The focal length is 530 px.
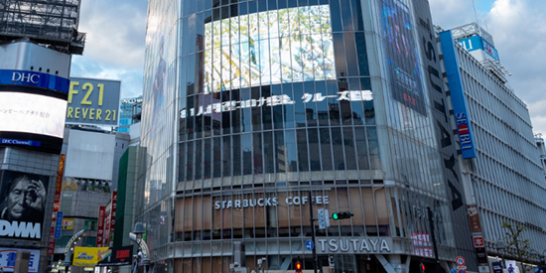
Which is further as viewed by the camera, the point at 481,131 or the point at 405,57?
the point at 481,131

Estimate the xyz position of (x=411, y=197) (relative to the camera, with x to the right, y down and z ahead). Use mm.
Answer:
(11800, 4989, 47990)

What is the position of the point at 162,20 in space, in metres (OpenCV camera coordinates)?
(-13.25, -13.99, 61.54)

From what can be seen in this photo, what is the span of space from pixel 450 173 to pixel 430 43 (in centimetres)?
1544

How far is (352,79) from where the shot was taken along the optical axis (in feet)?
158

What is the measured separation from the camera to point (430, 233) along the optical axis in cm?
4905

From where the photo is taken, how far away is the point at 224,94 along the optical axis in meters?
49.2

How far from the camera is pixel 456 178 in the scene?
60.0 meters

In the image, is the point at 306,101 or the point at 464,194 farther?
the point at 464,194

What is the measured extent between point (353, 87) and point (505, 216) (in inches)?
1486

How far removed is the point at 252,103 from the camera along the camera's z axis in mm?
48299

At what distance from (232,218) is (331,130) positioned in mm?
11366

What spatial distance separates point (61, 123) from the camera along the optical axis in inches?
2220

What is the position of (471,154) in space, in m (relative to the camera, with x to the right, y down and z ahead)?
(22.04, 1.70, 62.58)

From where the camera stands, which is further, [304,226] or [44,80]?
[44,80]

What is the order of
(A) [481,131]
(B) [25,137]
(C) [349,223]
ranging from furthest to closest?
(A) [481,131] > (B) [25,137] > (C) [349,223]

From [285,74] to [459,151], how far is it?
26073 mm

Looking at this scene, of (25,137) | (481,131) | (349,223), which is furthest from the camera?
(481,131)

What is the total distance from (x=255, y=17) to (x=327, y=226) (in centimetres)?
2071

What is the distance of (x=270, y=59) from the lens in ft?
160

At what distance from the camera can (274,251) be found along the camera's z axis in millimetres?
44733

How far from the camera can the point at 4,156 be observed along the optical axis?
5258 centimetres

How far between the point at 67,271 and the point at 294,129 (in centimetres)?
5073
